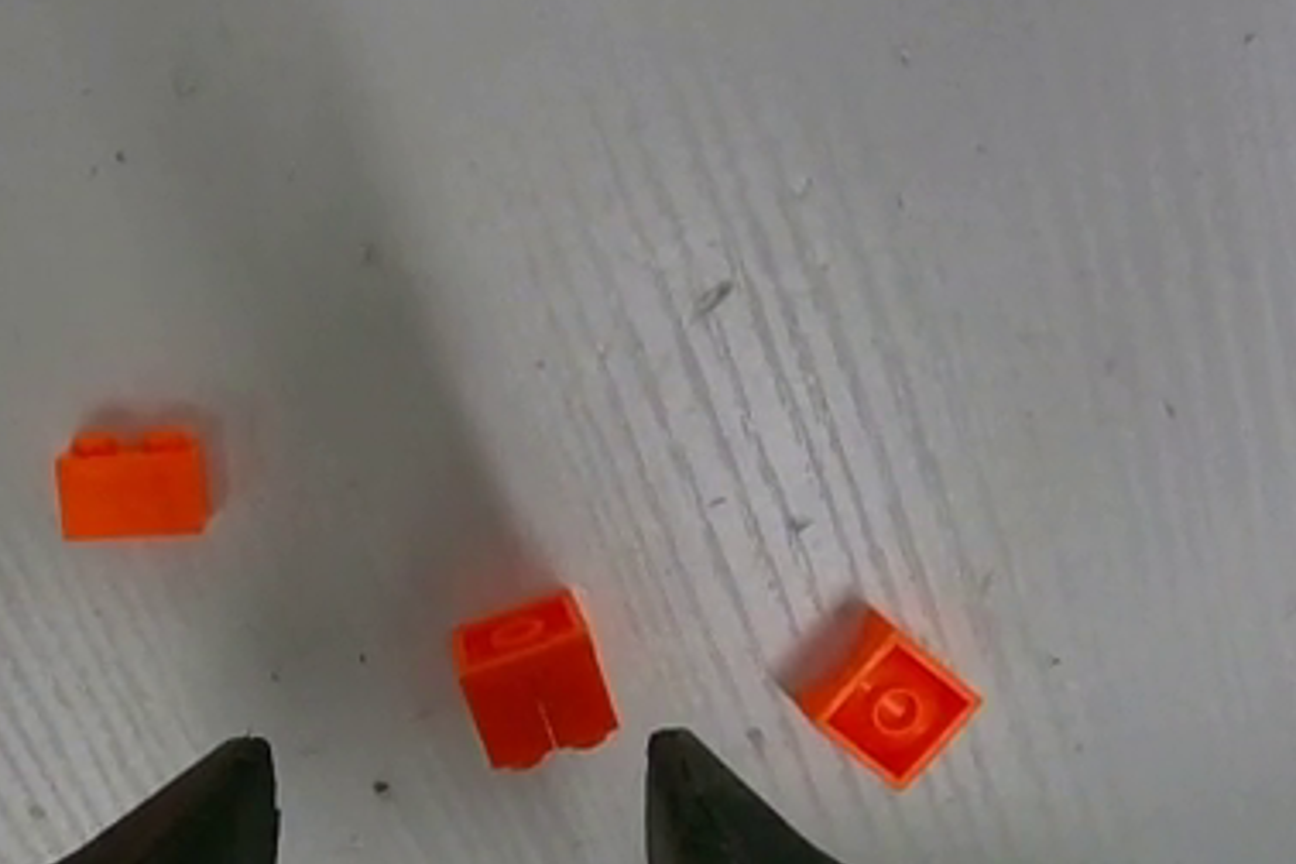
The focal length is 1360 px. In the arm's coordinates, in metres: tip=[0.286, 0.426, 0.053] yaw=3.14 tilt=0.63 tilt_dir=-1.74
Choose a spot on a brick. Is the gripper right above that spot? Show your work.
Brick: at (536, 680)
Going straight down, the gripper lands at: (444, 694)
Gap right in the image ≈ 0.009 m
Gap up in the image ≈ 0.006 m
Image right, in the arm's axes = (cos(yaw), sin(yaw)) = (cos(3.14), sin(3.14)) = (-1.000, 0.002)
Image up, in the arm's axes = (-sin(yaw), cos(yaw)) = (-0.002, -1.000)
Move = gap right · image right + gap up · image up = 0.009 · (-1.000, 0.002) + 0.006 · (-0.002, -1.000) = (-0.009, -0.006) m
New position = tip + move = (0.286, 0.426) + (-0.009, -0.006) = (0.277, 0.420) m
Distance to move = √((-0.009)² + (-0.006)²) = 0.011 m
Lined up (within 0.02 m)? 0.011 < 0.02, so yes
